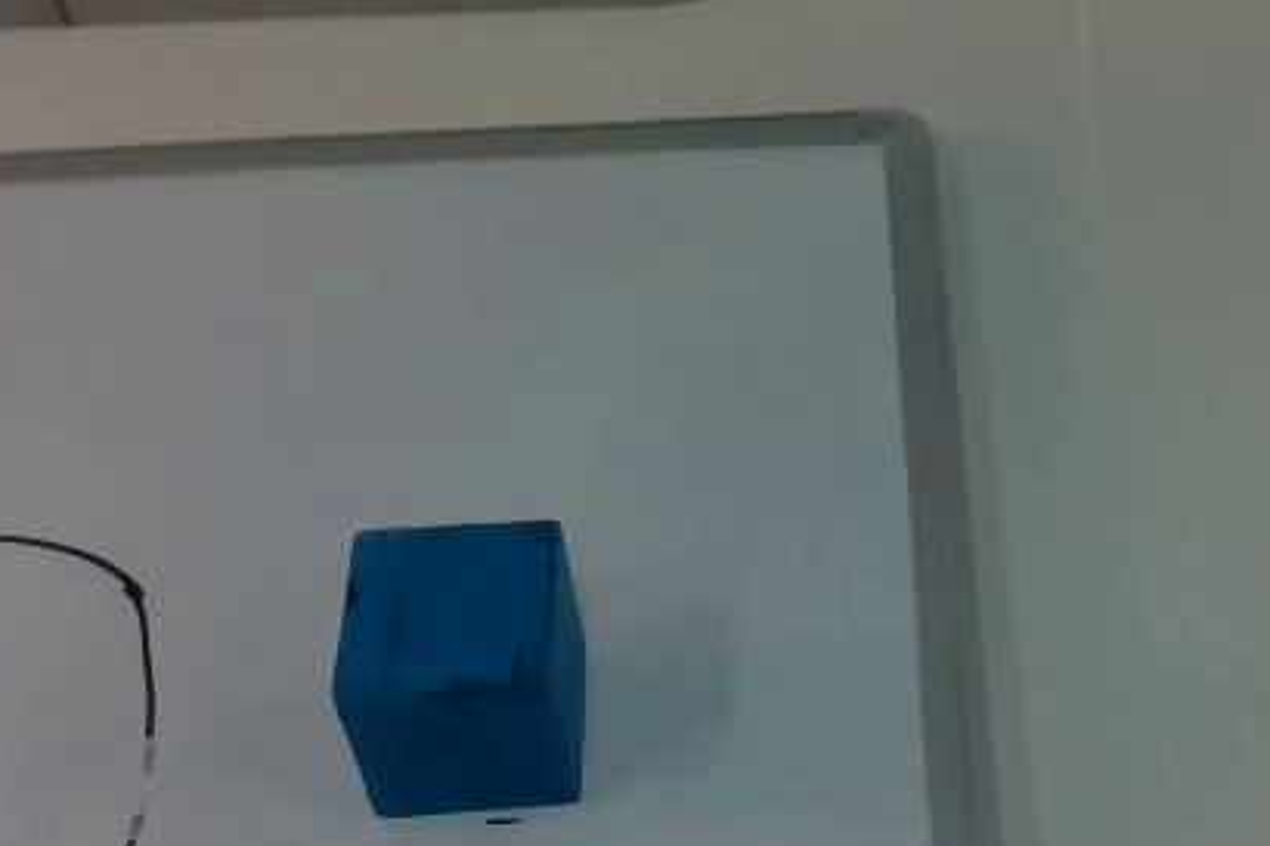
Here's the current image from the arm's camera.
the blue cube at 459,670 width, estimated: 5.8 cm
